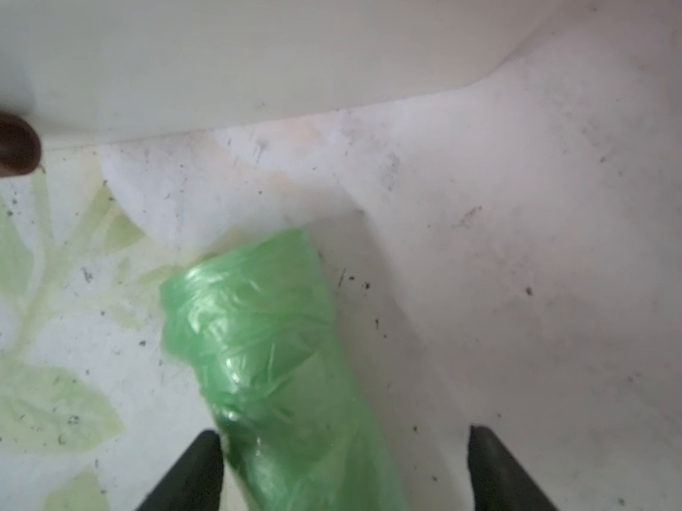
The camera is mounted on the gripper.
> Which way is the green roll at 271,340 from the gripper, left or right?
left
